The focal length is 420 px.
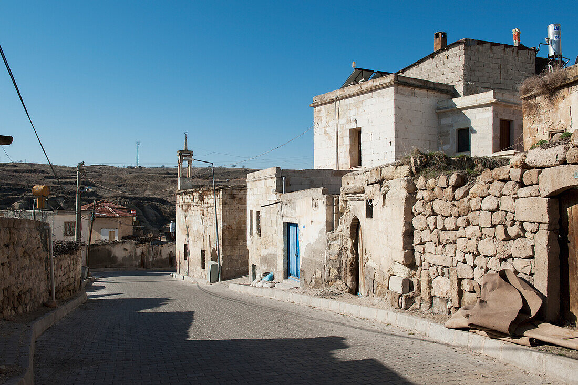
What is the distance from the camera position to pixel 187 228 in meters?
29.0

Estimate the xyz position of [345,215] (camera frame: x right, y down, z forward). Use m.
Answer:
(1.48, 0.60, 11.06)

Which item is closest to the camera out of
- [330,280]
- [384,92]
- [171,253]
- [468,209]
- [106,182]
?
[468,209]

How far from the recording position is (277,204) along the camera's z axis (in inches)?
637

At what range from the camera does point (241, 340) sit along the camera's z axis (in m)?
6.95

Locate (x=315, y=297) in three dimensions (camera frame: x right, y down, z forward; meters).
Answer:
(0.66, 2.62, 10.49)

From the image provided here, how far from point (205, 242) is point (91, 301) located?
34.7 feet

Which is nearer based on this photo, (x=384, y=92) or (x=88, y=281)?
(x=384, y=92)

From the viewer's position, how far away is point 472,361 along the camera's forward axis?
17.6 feet

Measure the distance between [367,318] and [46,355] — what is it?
553cm

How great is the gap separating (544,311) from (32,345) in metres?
6.96

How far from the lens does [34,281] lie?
9.20m

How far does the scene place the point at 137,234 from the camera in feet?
137

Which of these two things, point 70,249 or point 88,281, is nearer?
point 70,249

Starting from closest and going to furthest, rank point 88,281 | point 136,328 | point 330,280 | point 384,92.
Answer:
point 136,328 → point 330,280 → point 384,92 → point 88,281

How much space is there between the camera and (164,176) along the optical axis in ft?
255

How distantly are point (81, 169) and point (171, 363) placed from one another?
77.3ft

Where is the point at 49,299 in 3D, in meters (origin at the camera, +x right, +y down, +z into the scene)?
(-5.92, 2.64, 10.45)

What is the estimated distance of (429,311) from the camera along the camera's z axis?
7586mm

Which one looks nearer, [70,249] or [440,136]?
[70,249]

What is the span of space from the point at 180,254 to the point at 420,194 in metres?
25.5

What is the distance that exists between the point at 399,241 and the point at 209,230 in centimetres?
1721

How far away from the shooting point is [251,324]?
8414 mm
